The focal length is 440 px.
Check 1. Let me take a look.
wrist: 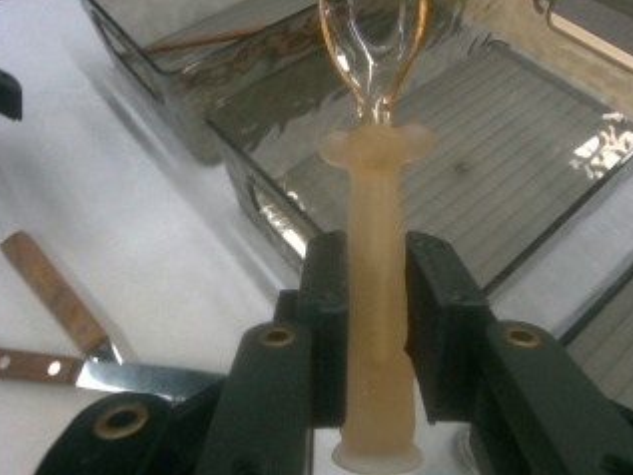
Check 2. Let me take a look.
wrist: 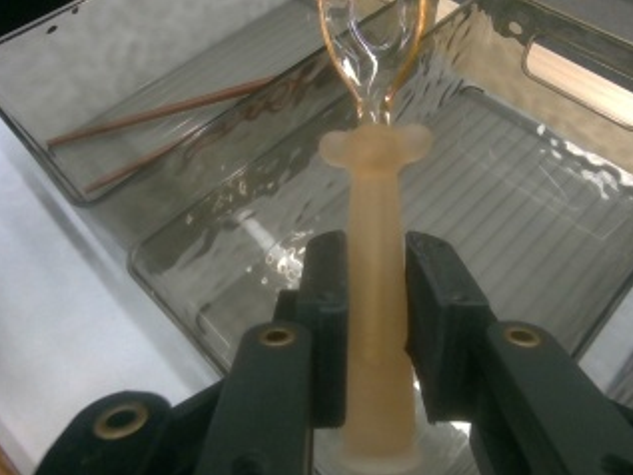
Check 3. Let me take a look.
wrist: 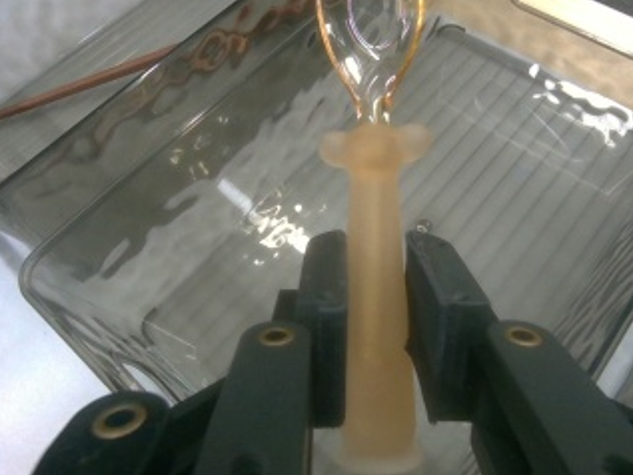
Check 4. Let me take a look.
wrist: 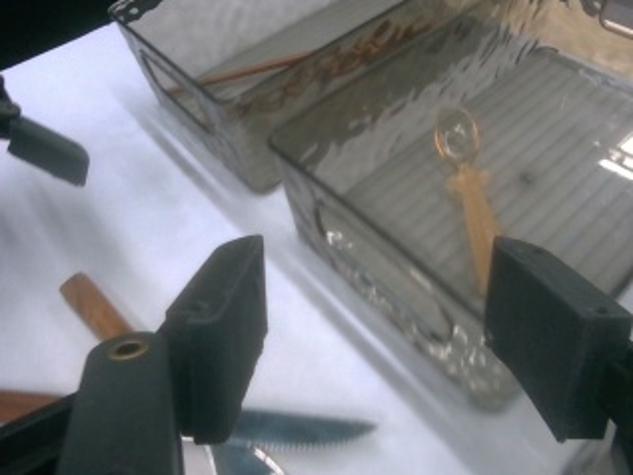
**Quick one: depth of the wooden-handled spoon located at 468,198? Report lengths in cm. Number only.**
25.2

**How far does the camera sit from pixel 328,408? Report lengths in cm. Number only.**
20.8

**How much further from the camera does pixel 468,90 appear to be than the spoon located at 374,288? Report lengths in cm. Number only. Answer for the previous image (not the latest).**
16.3

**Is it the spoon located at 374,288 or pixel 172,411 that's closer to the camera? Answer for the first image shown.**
pixel 172,411

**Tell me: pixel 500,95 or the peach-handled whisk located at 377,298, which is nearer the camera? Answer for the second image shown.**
peach-handled whisk located at 377,298

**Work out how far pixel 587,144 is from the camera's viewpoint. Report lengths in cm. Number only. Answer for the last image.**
27.5

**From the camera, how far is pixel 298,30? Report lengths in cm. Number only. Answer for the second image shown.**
36.6

